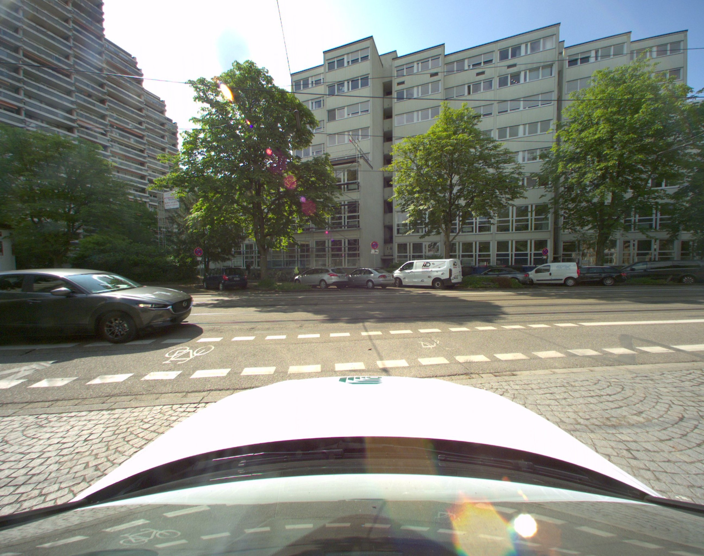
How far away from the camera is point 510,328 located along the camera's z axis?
20.5 ft

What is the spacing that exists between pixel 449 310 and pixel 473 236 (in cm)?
2457

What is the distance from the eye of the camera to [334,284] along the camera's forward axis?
1715cm

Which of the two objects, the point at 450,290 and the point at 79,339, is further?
the point at 450,290

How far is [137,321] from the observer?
591cm

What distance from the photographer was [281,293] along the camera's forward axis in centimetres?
1551

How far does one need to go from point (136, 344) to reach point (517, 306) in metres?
11.2

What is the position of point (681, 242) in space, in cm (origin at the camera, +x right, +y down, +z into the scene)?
(3467, -361, 2810)

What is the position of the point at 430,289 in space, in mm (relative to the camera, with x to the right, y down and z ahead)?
(4738, 825, 16874)

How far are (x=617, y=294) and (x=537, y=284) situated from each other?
8.61 metres

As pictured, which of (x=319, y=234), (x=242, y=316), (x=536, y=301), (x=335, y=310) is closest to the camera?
(x=242, y=316)

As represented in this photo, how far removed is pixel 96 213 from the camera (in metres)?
16.4

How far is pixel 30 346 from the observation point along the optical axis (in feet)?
17.5

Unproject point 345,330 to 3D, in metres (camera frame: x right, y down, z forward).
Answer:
(-0.29, 1.29, 6.40)

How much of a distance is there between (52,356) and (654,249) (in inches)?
1791

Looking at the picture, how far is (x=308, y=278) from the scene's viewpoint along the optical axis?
18.4 meters

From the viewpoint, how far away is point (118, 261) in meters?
21.3

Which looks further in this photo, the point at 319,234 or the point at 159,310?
the point at 319,234

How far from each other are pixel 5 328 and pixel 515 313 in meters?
12.2

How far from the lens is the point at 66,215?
16.3 meters

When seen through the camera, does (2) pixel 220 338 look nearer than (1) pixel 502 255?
Yes

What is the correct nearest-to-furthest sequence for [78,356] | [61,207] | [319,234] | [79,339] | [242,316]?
[78,356] < [79,339] < [242,316] < [61,207] < [319,234]

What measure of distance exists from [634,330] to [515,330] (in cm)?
264
